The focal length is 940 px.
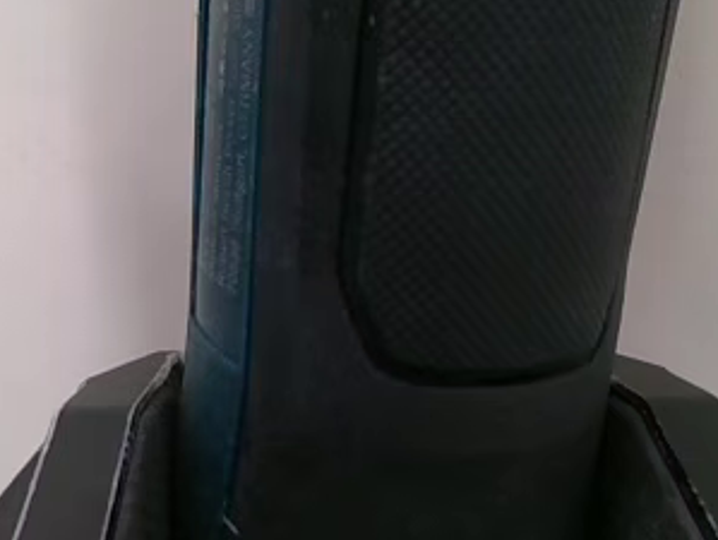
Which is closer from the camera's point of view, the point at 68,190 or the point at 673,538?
the point at 673,538

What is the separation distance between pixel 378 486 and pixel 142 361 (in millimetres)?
28

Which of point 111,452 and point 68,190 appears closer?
point 111,452

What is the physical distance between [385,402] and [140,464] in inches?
0.81

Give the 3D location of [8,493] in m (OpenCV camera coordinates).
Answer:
(-0.026, 0.017, 0.068)

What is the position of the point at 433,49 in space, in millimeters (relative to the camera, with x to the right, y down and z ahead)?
(5, -14, 63)

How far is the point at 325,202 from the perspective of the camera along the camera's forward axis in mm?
66

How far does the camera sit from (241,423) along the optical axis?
7.2 centimetres

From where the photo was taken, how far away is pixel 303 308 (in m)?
0.068

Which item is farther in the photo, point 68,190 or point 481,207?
point 68,190

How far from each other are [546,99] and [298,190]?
1.8 cm

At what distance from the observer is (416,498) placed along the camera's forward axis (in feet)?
0.233

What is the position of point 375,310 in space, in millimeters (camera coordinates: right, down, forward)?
(1, 3, 67)

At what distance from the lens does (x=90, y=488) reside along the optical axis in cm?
6.9

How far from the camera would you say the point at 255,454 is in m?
0.072

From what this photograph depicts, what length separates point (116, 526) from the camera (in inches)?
2.61

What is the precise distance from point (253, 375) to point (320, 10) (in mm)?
27

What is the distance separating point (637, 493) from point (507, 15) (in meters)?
0.039

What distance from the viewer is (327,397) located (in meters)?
0.069

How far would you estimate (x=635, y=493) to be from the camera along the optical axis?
76 mm
